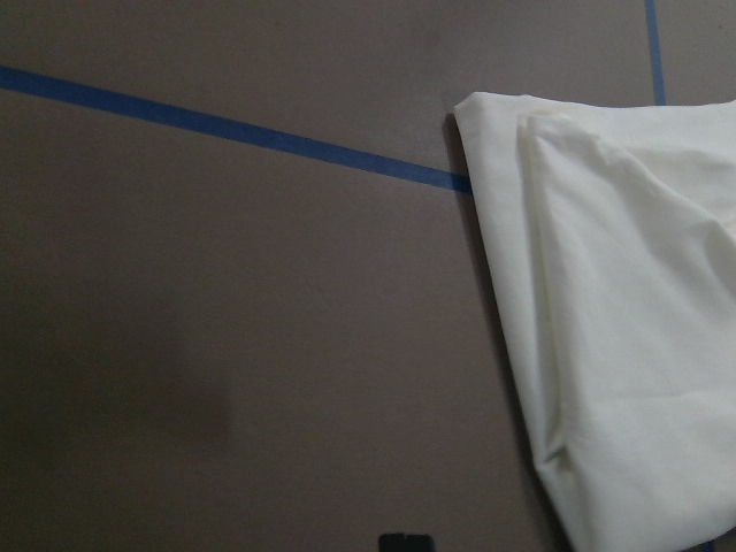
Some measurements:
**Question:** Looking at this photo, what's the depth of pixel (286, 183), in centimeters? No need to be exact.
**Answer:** ~29 centimeters.

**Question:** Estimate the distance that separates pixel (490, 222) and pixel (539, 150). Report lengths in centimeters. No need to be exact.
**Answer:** ~6 centimeters.

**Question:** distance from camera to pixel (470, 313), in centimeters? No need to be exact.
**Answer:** ~30 centimeters.

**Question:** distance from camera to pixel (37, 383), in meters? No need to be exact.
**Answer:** ~0.22 meters.

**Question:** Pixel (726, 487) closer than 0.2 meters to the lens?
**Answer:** No.

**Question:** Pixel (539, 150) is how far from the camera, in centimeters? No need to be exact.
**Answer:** ~33 centimeters.

